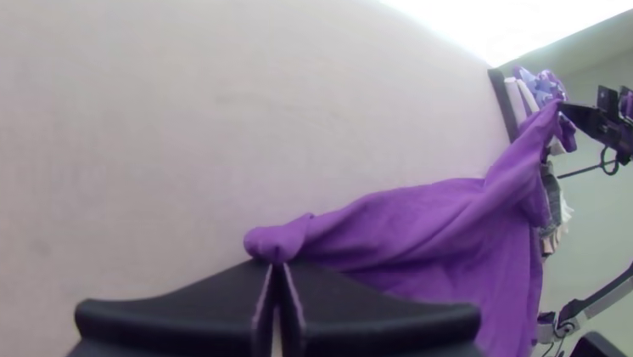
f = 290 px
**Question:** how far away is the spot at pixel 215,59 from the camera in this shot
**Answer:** From the lens, the spot at pixel 215,59 is about 14.1 cm away.

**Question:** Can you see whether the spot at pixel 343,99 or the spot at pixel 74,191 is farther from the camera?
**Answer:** Comparing how far the spot at pixel 343,99 and the spot at pixel 74,191 are from the camera, the farther is the spot at pixel 343,99.

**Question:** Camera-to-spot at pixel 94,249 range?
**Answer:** The spot at pixel 94,249 sits 8.8 cm from the camera.

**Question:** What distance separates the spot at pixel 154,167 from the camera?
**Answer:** In camera coordinates, the spot at pixel 154,167 has a depth of 11.1 cm.

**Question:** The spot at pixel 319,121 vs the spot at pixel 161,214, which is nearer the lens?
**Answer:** Between the spot at pixel 161,214 and the spot at pixel 319,121, the nearer to the camera turns out to be the spot at pixel 161,214.

